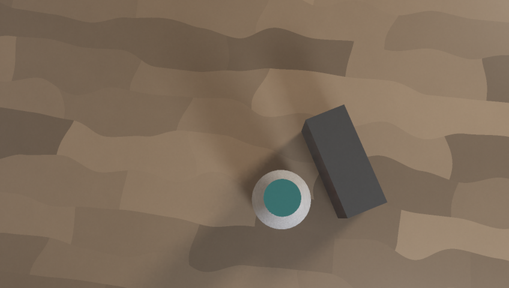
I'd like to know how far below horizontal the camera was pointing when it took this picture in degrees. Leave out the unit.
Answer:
81
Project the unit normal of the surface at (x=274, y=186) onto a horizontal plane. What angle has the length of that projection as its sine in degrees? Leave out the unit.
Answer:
0
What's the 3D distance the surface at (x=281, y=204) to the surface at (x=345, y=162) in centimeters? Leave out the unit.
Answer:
8.4
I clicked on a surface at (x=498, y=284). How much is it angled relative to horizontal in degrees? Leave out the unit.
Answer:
0
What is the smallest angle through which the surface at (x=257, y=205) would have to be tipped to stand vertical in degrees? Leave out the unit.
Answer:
30
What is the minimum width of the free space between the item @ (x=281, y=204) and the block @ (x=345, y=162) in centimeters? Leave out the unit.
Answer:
2.3
